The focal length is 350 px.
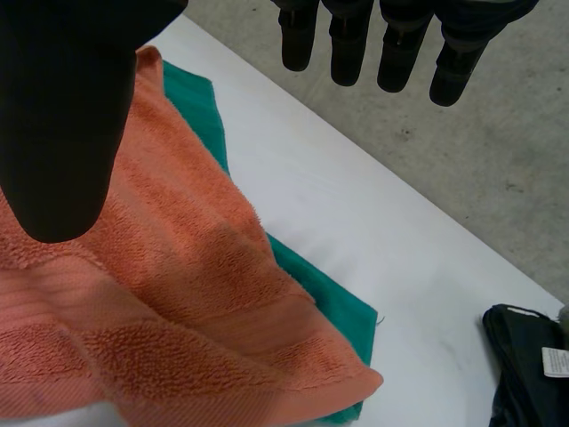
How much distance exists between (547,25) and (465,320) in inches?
18.55

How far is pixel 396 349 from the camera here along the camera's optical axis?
0.299 meters

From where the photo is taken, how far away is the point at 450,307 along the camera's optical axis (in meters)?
0.395

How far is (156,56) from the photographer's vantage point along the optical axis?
0.443 metres

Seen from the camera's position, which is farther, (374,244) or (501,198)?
(501,198)

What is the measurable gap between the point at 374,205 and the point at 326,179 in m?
0.082

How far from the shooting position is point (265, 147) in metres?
0.481

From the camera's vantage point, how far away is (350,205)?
0.474 m

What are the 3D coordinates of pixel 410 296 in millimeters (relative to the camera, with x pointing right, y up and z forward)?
(137, -91, 370)

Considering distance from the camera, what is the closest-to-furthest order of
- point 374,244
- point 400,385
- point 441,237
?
1. point 400,385
2. point 374,244
3. point 441,237

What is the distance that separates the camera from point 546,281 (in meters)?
0.621

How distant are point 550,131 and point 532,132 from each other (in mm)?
23

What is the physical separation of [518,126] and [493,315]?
372 mm

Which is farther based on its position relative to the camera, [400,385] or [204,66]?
[204,66]

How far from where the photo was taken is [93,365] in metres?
0.160

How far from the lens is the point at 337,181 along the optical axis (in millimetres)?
512

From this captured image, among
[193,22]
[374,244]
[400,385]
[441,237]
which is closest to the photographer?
[400,385]

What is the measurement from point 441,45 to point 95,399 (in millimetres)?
681

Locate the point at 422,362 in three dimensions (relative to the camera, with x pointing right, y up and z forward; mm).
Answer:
(123, -132, 302)

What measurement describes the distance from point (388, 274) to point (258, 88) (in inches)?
18.04

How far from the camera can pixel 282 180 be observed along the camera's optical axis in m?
0.433

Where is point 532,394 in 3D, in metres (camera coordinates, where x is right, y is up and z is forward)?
(0.212, -0.155, 0.293)
